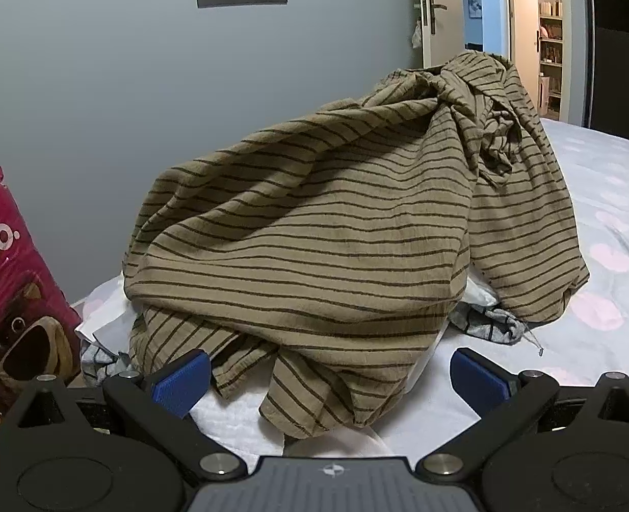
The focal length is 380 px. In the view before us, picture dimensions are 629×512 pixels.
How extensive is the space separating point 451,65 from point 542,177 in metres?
0.173

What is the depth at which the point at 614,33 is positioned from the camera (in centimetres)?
132.7

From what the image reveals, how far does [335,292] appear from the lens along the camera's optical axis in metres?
0.230

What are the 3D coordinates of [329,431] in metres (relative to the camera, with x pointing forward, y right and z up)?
(0.238, 0.009, -0.118)

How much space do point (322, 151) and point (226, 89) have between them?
113.4 centimetres

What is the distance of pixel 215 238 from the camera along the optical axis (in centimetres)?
27.5

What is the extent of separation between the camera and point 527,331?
1.101 feet

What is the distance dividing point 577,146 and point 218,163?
1112mm

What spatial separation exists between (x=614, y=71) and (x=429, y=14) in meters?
1.134

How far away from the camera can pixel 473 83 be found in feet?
1.199

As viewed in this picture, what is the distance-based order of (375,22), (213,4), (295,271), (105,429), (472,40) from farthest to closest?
(472,40) > (375,22) > (213,4) > (295,271) > (105,429)

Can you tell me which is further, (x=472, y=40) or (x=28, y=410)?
(x=472, y=40)

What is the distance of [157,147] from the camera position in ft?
3.822

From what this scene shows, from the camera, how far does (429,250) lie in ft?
0.785

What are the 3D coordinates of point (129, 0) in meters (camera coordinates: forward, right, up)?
(0.889, -0.589, 0.796)

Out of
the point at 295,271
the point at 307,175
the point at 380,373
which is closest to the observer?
the point at 380,373

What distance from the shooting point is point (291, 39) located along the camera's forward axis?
1311 mm

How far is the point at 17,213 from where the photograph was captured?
75.1 centimetres

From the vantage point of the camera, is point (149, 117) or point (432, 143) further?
point (149, 117)

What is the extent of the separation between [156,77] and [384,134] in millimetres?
1060

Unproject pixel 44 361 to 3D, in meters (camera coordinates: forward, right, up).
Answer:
(0.792, -0.717, -0.268)

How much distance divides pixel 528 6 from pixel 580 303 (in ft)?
11.302

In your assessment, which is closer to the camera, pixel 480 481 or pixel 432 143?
pixel 480 481
